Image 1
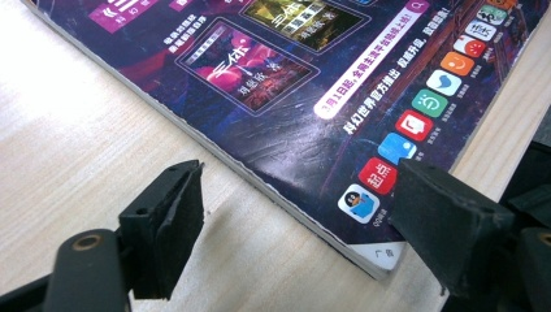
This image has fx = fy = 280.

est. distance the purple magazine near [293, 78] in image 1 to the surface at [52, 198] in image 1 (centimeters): 12.0
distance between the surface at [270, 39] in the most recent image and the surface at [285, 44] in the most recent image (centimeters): 0.9
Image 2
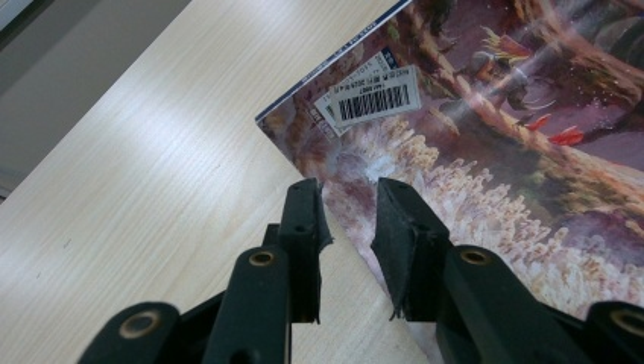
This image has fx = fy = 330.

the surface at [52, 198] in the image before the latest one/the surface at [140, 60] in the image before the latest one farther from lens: surface at [140, 60] in the image before the latest one
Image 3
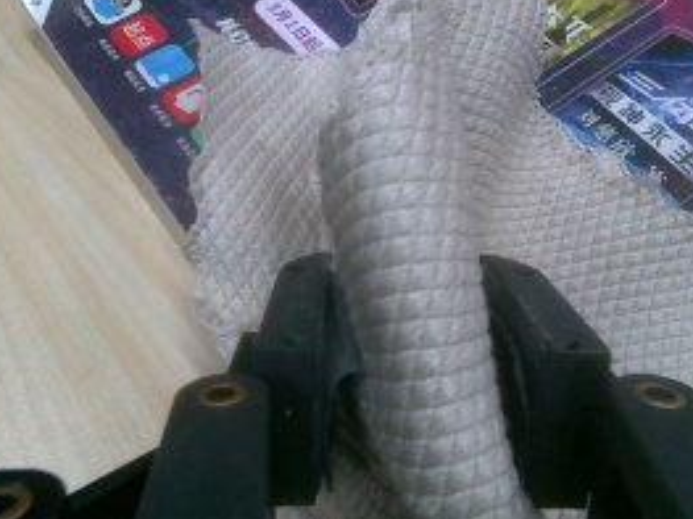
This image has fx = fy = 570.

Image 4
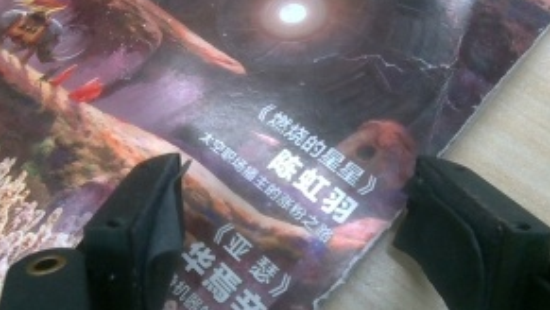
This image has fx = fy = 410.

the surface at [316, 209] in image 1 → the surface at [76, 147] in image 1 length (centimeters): 11.6
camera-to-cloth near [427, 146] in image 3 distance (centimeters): 7.5
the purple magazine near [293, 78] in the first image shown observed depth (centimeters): 13.6
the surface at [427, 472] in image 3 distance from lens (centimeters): 7.1
